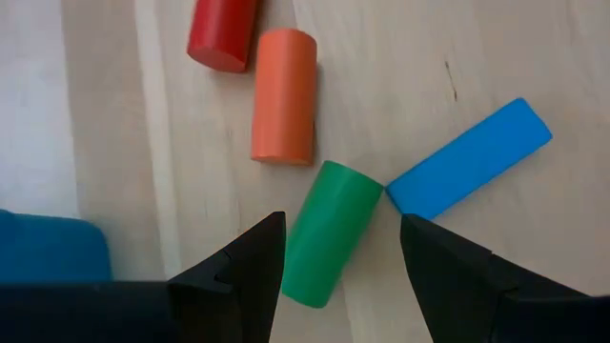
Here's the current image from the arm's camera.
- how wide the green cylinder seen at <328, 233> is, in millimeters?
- 29mm
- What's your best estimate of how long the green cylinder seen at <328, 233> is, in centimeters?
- 6.1cm
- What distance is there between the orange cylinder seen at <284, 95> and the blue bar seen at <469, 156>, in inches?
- 3.4in
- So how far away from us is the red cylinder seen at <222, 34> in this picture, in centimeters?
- 14.6cm
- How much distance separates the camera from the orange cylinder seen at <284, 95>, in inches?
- 5.5in
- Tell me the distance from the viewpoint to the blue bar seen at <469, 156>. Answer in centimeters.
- 13.7cm
